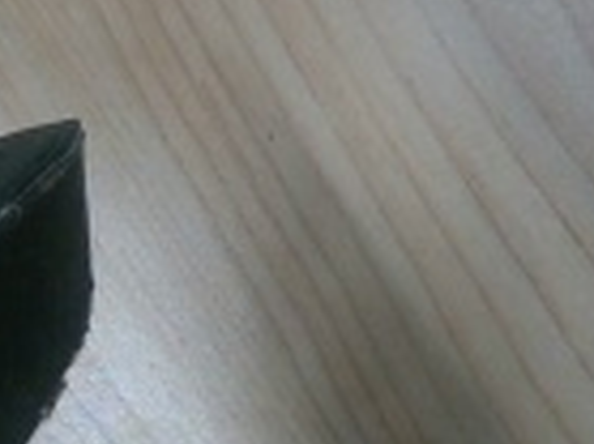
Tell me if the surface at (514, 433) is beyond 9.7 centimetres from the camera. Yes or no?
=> yes
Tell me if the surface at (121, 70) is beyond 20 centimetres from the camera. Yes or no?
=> no
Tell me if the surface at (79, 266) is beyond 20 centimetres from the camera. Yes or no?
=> no
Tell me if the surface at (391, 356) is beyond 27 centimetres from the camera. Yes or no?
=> no
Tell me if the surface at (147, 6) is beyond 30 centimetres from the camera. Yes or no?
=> no
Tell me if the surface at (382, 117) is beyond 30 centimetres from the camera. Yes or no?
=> no
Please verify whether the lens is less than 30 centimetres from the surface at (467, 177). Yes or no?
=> yes
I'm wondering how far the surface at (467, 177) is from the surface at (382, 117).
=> approx 1.7 centimetres
